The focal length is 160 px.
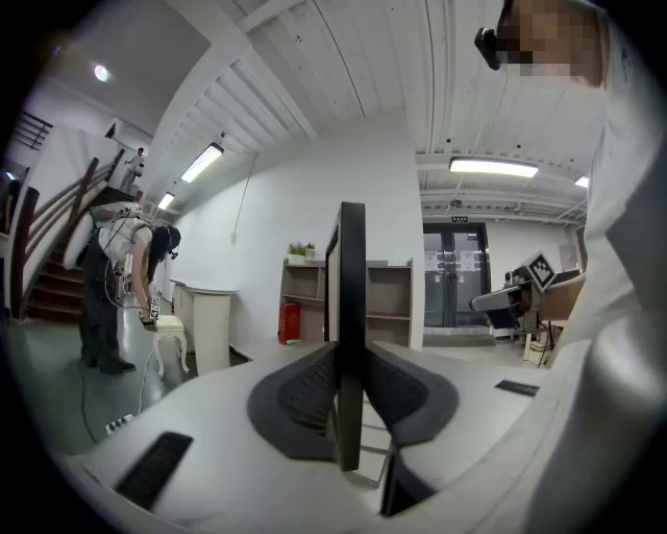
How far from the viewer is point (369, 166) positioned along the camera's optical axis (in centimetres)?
115.6

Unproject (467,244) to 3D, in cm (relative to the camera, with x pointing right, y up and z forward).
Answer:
(272.7, 41.5, 280.7)

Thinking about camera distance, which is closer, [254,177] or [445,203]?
[254,177]

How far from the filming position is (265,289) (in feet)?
4.483

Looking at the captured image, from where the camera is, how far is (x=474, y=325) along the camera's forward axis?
2549 mm

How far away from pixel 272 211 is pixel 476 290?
3873mm

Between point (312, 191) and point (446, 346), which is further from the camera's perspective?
point (446, 346)

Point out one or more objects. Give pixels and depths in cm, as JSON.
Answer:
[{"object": "dark vertical bar", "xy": [352, 313], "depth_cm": 9.9}]

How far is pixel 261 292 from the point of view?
138.2cm

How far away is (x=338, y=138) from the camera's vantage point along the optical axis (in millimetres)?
1330

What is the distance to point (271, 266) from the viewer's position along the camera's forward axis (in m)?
1.374

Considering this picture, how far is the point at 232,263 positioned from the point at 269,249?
2.028 ft

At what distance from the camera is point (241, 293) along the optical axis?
4.901 feet

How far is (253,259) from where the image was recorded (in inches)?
58.29

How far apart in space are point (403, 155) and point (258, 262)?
160.7 cm

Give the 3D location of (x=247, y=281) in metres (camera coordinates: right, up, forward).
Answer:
(-0.951, -0.177, 1.478)

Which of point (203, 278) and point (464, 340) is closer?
point (203, 278)

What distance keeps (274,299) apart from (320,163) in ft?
4.415
